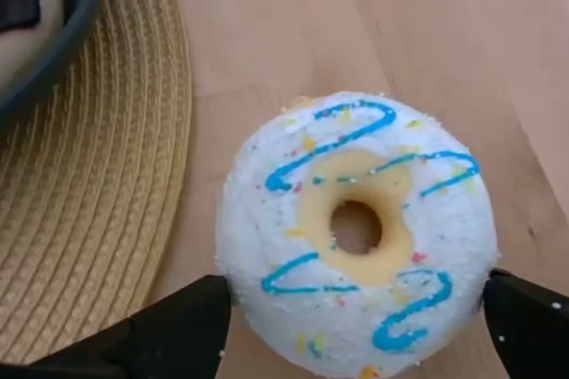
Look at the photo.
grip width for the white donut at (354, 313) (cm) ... 7
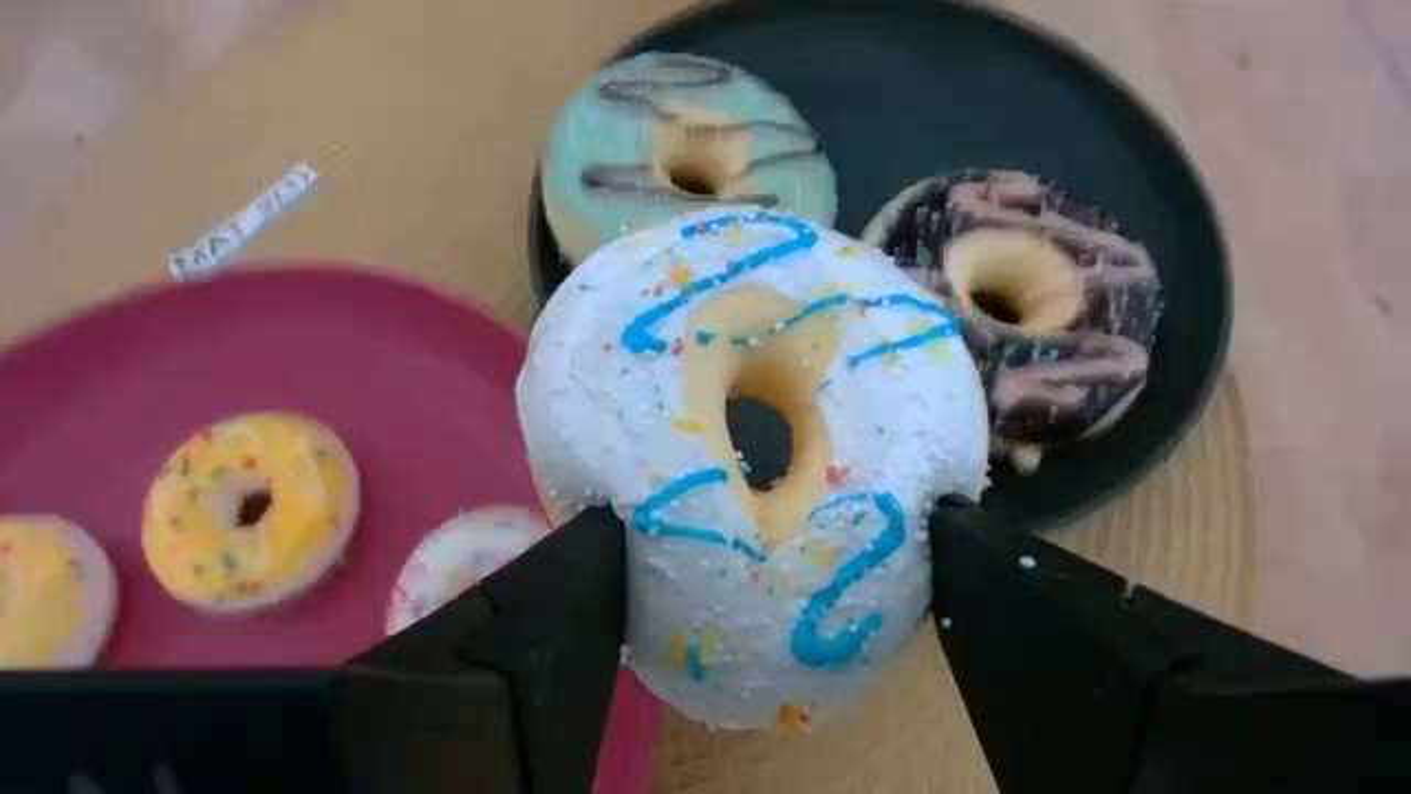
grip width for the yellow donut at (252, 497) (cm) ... 5
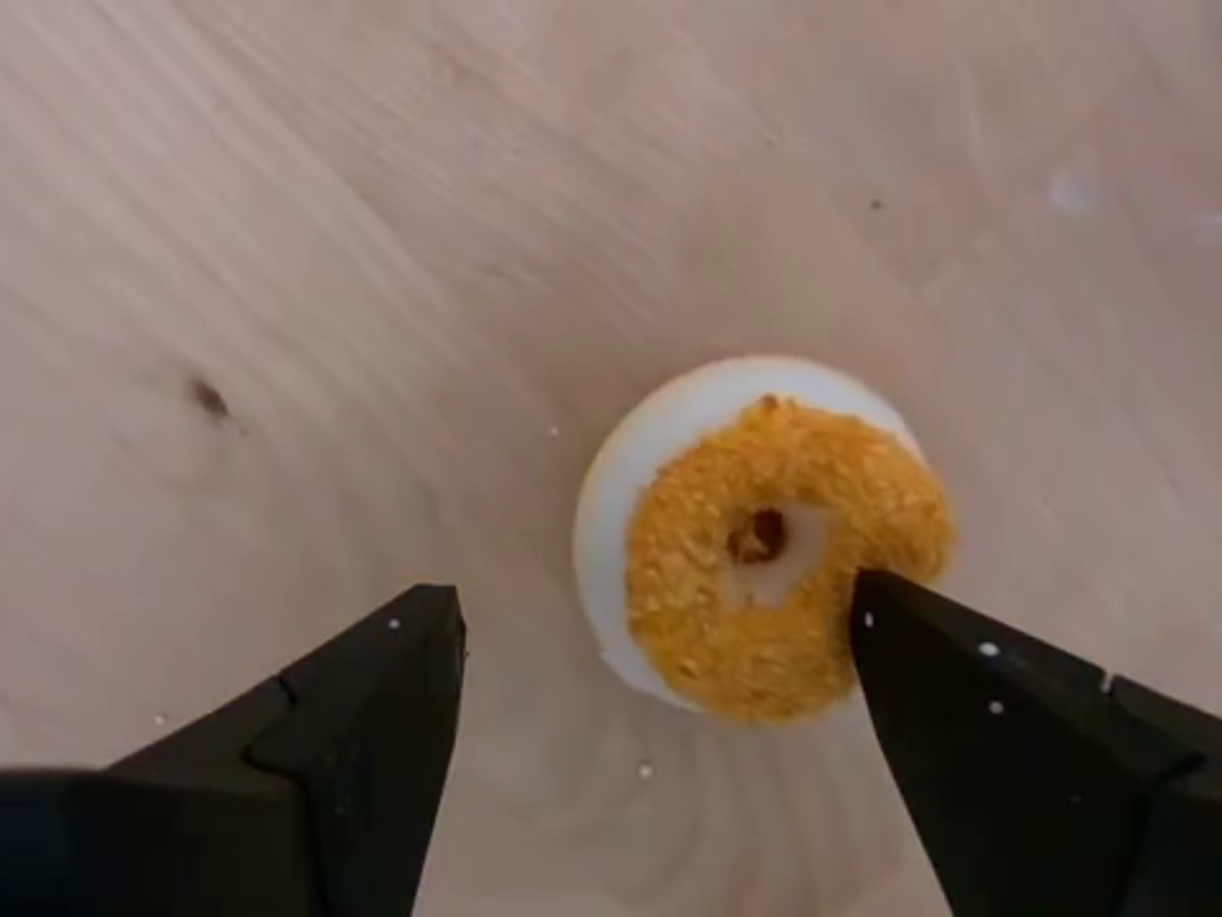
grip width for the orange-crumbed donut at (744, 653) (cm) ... 4
